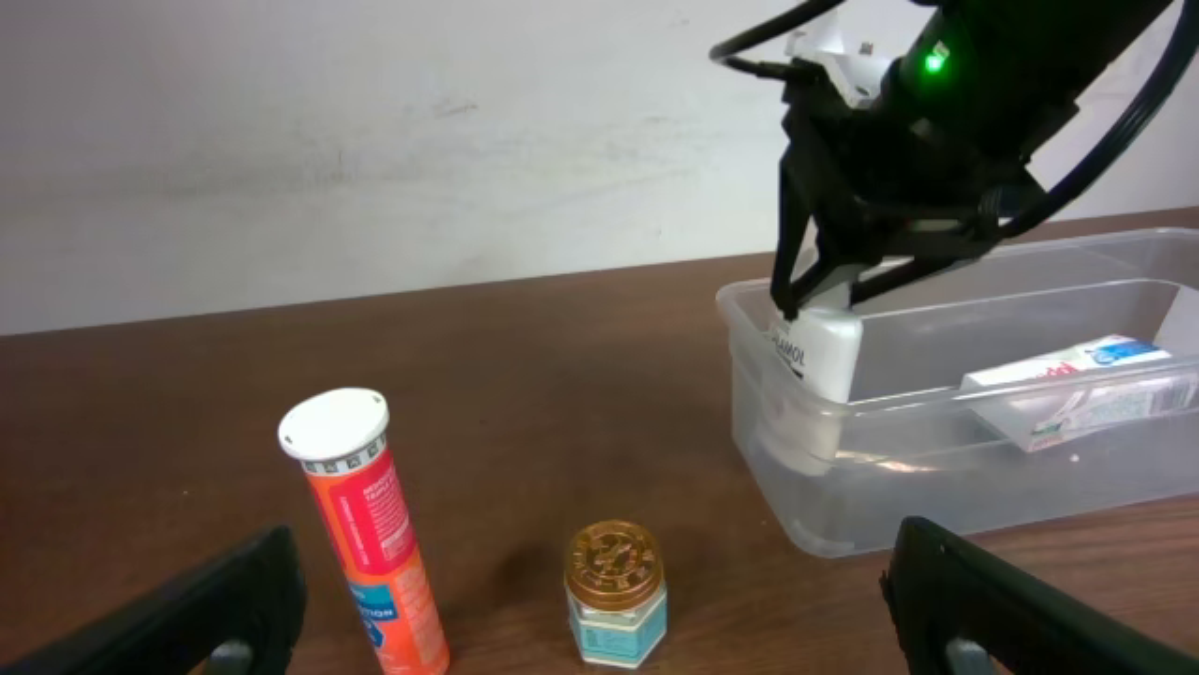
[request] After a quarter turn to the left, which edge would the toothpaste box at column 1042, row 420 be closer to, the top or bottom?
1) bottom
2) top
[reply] 2) top
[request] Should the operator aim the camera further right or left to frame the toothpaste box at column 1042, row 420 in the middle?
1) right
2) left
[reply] 1) right
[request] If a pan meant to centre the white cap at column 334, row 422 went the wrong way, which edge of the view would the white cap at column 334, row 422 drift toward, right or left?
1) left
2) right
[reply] 1) left
